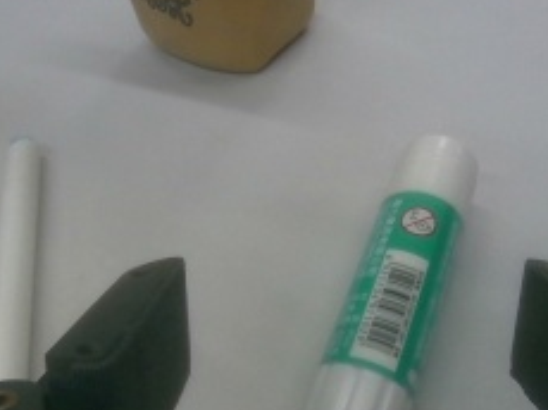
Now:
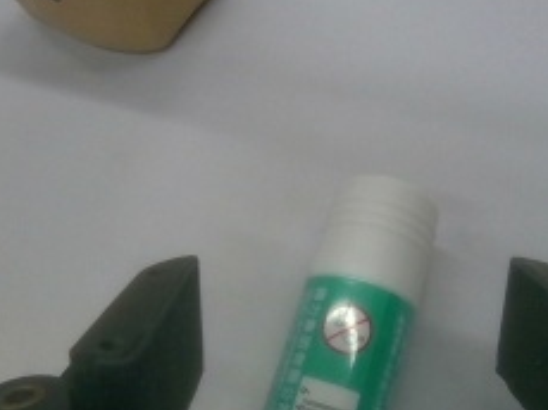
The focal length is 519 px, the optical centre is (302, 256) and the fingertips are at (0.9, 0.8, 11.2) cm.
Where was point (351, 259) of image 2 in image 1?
[419, 182]
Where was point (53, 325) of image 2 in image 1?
[164, 248]
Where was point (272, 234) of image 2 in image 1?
[344, 193]
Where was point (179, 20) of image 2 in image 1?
[272, 52]
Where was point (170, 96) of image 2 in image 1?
[261, 103]
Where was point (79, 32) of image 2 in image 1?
[196, 52]
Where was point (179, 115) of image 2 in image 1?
[269, 115]
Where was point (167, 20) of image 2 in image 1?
[267, 48]
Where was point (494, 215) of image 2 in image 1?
[518, 188]
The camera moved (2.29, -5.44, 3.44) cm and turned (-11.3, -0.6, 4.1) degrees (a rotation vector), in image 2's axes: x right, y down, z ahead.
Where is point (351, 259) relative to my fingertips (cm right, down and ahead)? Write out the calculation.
In image 1: (419, 182)
Lens distortion: small
Corrected for the turn = (419, 182) rotated by (11.3, 0.6, -4.1) degrees = (421, 64)
Parallax in y = 64 − 259 = -195 px
Pixels from centre = 64 − 256 = -192 px
Depth = (focal length × move down − pixels from centre × move ahead) / parallax = (519 × (-5.44) − (-192) × 3.44) / (-195) = (-2823.36 − (-660.48)) / (-195) = -2162.88 / (-195) = 11.1 cm
Right of the camera = (x − centre x) × depth / focal length = (351 − 302) × 11.1 / 519 = 1.0 cm
Down from the camera = (y − centre y) × depth / focal length = (259 − 256) × 11.1 / 519 = 0.1 cm
From the fingertips = (right, down, depth) − fingertips = (1.0, 0.1, 11.1) − (0.9, 0.8, 11.2) = (0.1, -0.7, -0.1) cm
Between the fingers? yes
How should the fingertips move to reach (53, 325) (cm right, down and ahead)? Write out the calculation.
In image 1: (164, 248)
Lens distortion: small
Corrected for the turn = (164, 248) rotated by (11.3, 0.6, -4.1) degrees = (163, 154)
Parallax in y = 154 − 325 = -171 px
Pixels from centre = 154 − 256 = -102 px
Depth = (focal length × move down − pixels from centre × move ahead) / parallax = (519 × (-5.44) − (-102) × 3.44) / (-171) = (-2823.36 − (-350.88)) / (-171) = -2472.48 / (-171) = 14.5 cm
Right of the camera = (x − centre x) × depth / focal length = (53 − 302) × 14.5 / 519 = -7.0 cm
Down from the camera = (y − centre y) × depth / focal length = (325 − 256) × 14.5 / 519 = 1.9 cm
From the fingertips = (right, down, depth) − fingertips = (-7.0, 1.9, 14.5) − (0.9, 0.8, 11.2) = (-7.9, 1.1, 3.3) cm
Between the fingers? no
